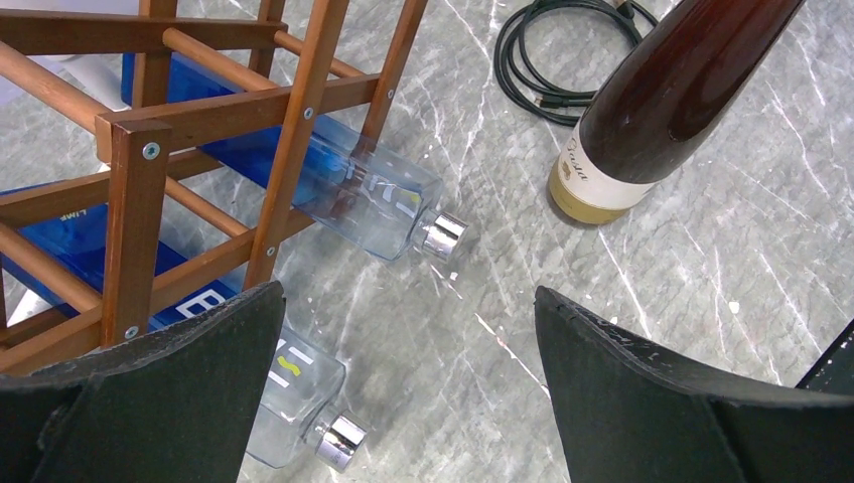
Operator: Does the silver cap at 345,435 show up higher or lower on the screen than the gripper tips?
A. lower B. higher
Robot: A
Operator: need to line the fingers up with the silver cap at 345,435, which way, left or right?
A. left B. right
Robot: A
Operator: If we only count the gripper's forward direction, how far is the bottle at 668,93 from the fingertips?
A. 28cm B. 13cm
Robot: B
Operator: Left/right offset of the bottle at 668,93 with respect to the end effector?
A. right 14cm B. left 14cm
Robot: A
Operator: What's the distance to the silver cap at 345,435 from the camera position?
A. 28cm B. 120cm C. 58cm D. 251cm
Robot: A
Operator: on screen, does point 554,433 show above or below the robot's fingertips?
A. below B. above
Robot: A
